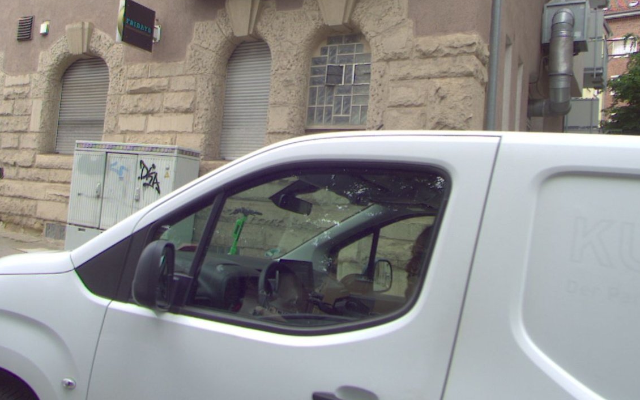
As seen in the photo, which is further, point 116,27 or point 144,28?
point 116,27

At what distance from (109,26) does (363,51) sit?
460cm

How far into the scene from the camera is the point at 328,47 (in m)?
7.18

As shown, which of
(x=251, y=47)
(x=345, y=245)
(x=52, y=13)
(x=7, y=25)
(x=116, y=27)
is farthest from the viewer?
(x=7, y=25)

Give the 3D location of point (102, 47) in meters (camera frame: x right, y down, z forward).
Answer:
(-3.64, -2.46, 9.05)

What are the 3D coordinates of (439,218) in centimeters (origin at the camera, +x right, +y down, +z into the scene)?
(34, 5, 165)

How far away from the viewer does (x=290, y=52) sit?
7.32 m

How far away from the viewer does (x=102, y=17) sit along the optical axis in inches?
357

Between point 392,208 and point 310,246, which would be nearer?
point 392,208

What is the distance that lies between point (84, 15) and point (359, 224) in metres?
8.18

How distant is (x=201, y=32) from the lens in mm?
8052

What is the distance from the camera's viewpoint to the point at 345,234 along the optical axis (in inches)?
124

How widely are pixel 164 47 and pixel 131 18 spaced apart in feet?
2.04

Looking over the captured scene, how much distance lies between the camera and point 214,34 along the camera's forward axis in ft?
26.0

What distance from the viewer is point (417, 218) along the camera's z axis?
1.61m

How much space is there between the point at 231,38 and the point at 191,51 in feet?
2.34

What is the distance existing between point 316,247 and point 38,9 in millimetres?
9235

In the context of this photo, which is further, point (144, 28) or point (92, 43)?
point (92, 43)

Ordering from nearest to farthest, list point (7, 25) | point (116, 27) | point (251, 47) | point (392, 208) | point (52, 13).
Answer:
1. point (392, 208)
2. point (251, 47)
3. point (116, 27)
4. point (52, 13)
5. point (7, 25)

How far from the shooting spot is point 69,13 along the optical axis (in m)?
9.46

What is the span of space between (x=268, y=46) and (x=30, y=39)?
5.21 metres

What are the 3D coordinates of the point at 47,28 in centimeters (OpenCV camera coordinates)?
(-497, -300, 974)

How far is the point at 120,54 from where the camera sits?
8813 millimetres
